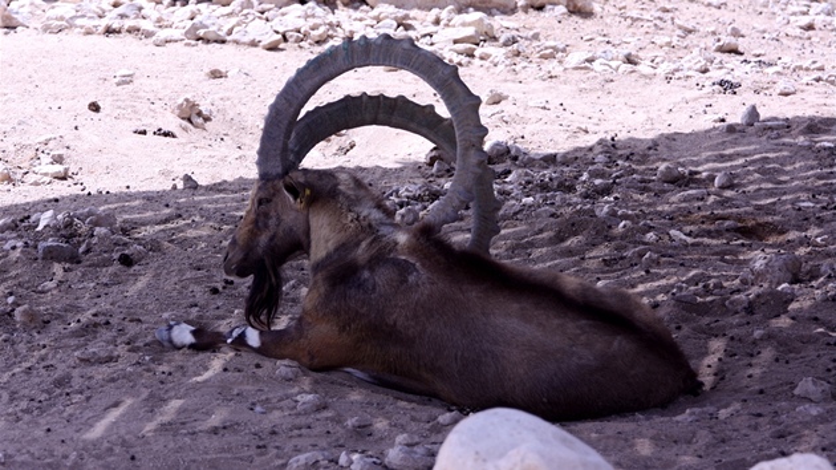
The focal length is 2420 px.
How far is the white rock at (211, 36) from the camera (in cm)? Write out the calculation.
Endpoints: (197, 35), (225, 36)
True size ~ 30.7 cm
Size in the image = sqrt((225 - 197)**2 + (36 - 35)**2) = 28 px
Distance from the camera = focal length * true size / size in the image = 2420 * 30.7 / 28 = 2653.4 cm
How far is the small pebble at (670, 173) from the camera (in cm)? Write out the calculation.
Endpoints: (656, 173), (684, 173)
True size ~ 21.6 cm
Size in the image = 684 - 656 = 28 px
Distance from the camera = focal length * true size / size in the image = 2420 * 21.6 / 28 = 1866.9 cm
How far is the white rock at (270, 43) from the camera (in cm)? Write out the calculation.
Endpoints: (260, 47), (282, 36)
True size ~ 26.9 cm
Size in the image = sqrt((282 - 260)**2 + (47 - 36)**2) = 25 px
Distance from the camera = focal length * true size / size in the image = 2420 * 26.9 / 25 = 2603.9 cm
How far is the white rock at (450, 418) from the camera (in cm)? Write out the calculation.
Endpoints: (435, 421), (464, 415)
True size ~ 12.2 cm
Size in the image = sqrt((464 - 435)**2 + (421 - 415)**2) = 30 px
Distance from the camera = focal length * true size / size in the image = 2420 * 12.2 / 30 = 984.1 cm
